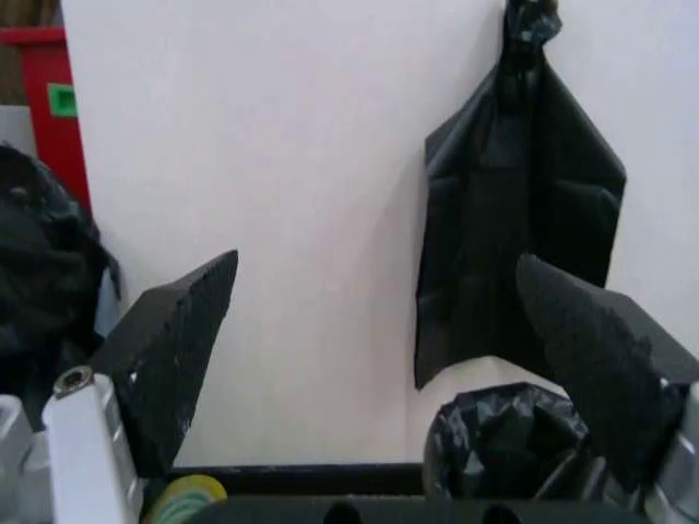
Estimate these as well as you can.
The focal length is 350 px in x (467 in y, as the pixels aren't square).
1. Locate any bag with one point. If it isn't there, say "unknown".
505,438
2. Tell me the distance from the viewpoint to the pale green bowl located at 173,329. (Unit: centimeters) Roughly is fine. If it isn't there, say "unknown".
unknown
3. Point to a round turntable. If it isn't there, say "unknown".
unknown
